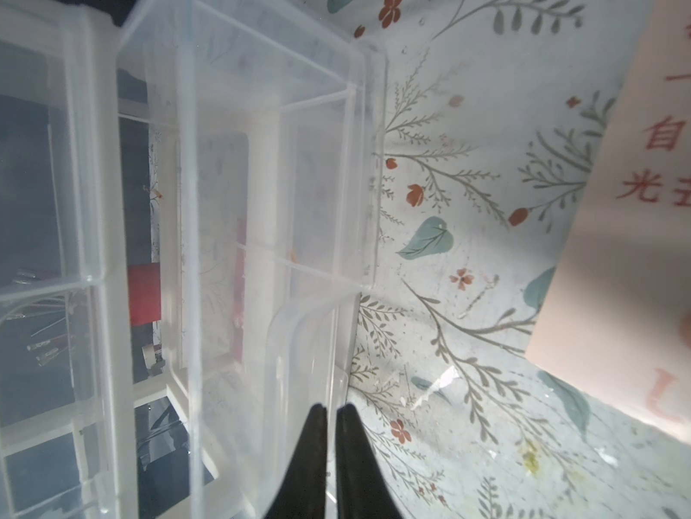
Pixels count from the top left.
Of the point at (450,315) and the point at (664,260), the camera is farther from the point at (450,315).
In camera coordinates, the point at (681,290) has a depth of 103 millimeters.
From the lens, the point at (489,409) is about 149 millimeters away.
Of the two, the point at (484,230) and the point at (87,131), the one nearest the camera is the point at (87,131).
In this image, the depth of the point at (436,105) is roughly 153 millimeters.
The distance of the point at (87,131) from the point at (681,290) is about 208 millimeters.
